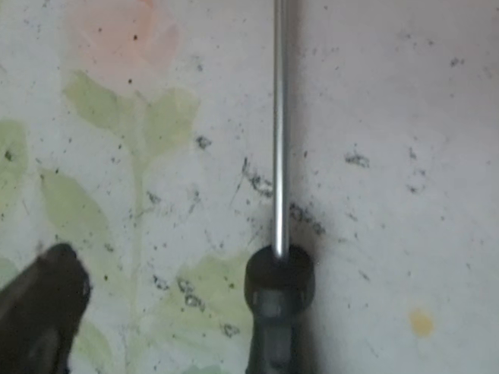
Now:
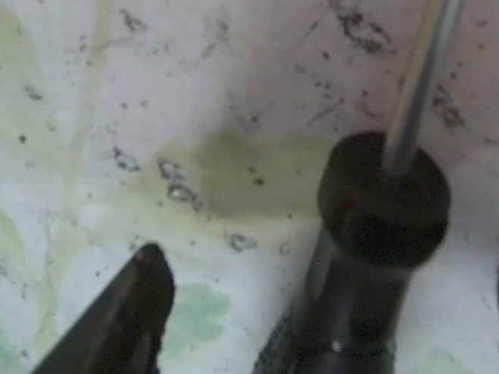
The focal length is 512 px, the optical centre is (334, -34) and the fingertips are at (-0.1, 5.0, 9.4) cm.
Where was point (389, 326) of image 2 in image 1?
[299, 366]
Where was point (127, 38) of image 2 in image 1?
[152, 207]
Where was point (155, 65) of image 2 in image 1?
[167, 221]
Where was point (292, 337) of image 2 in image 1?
out of view
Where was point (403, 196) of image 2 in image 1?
[280, 272]
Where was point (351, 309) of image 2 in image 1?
[267, 351]
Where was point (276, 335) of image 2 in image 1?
out of view
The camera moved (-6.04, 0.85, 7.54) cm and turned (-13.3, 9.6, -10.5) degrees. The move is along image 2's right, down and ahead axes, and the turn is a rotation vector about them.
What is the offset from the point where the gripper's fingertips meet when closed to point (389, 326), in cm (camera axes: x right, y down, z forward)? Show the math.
In image 1: (299, 366)
Lens distortion: small
With the camera's turn undone = (299, 366) rotated by (13.3, -9.6, 10.5) degrees = (166, 193)
Parallax in x = 166 - 389 = -223 px
Pixels from centre = 166 - 334 = -168 px
Depth = (focal length × move right - pixels from centre × move ahead) / parallax = (512 × (-6.04) - (-168) × 7.54) / (-223) = (-3092.48 - (-1266.72)) / (-223) = -1825.76 / (-223) = 8.2 cm
Right of the camera ≈ 0.9 cm
Down from the camera ≈ 5.4 cm
Offset = (right, down, depth) - fingertips = (0.9, 5.4, 8.2) - (-0.1, 5.0, 9.4) = (1.0, 0.4, -1.2) cm
Is that point where the fingertips would close? yes
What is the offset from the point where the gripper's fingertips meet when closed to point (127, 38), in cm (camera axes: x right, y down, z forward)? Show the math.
In image 1: (152, 207)
Lens distortion: small
With the camera's turn undone = (152, 207) rotated by (13.3, -9.6, 10.5) degrees = (34, 43)
Parallax in x = 34 - 127 = -93 px
Pixels from centre = 34 - 334 = -300 px
Depth = (focal length × move right - pixels from centre × move ahead) / parallax = (512 × (-6.04) - (-300) × 7.54) / (-93) = (-3092.48 - (-2262)) / (-93) = -830.48 / (-93) = 8.9 cm
Right of the camera = (x - centre x) × depth / focal length = (127 - 334) × 8.9 / 512 = -3.6 cm
Down from the camera = (y - centre y) × depth / focal length = (38 - (-34)) × 8.9 / 512 = 1.3 cm
Offset = (right, down, depth) - fingertips = (-3.6, 1.3, 8.9) - (-0.1, 5.0, 9.4) = (-3.5, -3.7, -0.5) cm
Is that point where the fingertips would close? no
